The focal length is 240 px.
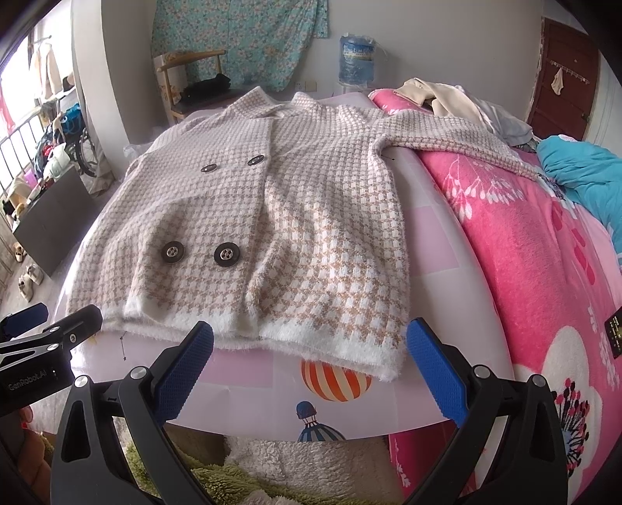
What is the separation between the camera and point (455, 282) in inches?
8.41

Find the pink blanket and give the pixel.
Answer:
[525, 240]

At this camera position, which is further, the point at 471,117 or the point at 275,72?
the point at 275,72

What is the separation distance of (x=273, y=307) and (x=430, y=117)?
522 mm

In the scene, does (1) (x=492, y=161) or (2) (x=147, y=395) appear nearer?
(2) (x=147, y=395)

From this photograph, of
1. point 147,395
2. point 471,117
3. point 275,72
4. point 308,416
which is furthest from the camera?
point 275,72

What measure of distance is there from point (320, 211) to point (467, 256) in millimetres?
178

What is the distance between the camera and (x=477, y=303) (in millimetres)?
197

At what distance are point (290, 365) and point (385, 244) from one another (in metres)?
0.153

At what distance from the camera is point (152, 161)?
37.7 centimetres

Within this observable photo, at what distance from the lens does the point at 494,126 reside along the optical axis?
40.1 centimetres

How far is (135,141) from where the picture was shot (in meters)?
1.185

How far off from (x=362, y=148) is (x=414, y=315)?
29.0 centimetres

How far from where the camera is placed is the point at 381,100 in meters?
0.579

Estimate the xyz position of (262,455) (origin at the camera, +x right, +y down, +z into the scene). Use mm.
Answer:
(-37, 159, 140)

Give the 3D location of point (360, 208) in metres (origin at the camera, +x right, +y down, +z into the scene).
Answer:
(0.063, -0.058, 0.283)

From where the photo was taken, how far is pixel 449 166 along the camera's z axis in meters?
0.340

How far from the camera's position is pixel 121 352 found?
0.177m
